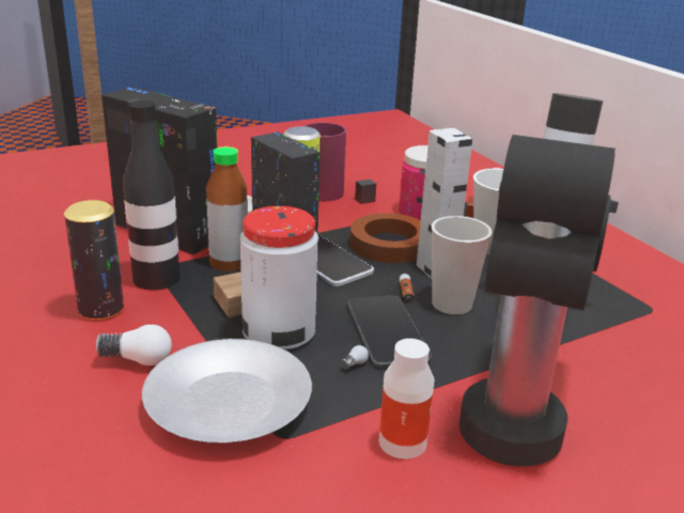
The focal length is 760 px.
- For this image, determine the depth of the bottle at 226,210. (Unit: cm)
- 96.8 cm
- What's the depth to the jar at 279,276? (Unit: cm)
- 80.0 cm
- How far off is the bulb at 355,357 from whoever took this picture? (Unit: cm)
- 82.0 cm
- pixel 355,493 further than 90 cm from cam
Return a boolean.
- False
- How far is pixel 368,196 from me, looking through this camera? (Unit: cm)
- 122.5 cm
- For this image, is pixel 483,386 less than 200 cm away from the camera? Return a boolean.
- True
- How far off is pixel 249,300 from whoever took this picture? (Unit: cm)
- 82.9 cm
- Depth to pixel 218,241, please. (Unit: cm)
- 99.1 cm
